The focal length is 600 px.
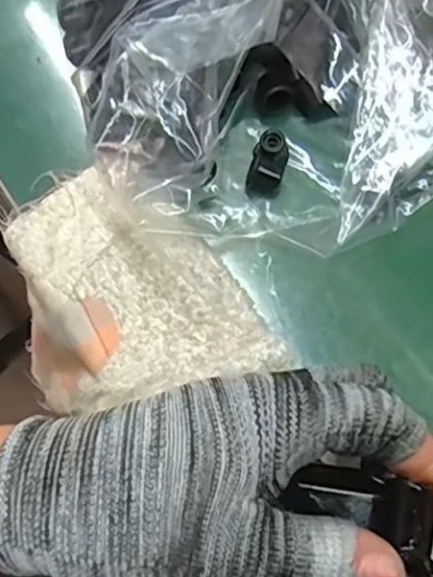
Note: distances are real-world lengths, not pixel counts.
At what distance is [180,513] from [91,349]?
146 mm

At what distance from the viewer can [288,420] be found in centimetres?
18.4

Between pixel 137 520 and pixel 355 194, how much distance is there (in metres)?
0.193

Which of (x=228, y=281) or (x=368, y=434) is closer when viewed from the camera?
(x=368, y=434)

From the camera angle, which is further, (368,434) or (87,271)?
(87,271)

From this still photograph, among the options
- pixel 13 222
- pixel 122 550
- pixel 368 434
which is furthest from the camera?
pixel 13 222

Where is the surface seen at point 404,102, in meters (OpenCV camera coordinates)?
(0.090, -0.089, 0.291)

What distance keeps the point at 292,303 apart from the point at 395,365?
0.061 m

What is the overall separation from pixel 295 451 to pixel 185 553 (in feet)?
0.148

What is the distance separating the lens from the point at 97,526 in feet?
0.557

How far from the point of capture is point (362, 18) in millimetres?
292

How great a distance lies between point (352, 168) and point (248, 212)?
0.057m

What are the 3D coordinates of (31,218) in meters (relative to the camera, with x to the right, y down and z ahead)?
(-0.096, -0.036, 0.316)

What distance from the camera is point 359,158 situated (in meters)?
0.292

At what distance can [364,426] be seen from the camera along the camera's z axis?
7.50 inches

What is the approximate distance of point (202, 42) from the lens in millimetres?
278

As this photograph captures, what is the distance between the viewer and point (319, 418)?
0.187m

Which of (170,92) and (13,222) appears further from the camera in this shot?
(13,222)

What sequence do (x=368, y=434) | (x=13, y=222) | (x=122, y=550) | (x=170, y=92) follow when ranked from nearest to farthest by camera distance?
(x=122, y=550) < (x=368, y=434) < (x=170, y=92) < (x=13, y=222)

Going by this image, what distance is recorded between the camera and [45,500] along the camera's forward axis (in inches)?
6.86

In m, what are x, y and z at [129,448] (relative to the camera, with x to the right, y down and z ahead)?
(-0.026, 0.048, 0.177)

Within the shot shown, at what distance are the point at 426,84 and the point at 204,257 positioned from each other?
135 mm

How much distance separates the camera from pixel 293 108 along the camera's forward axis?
33.3cm
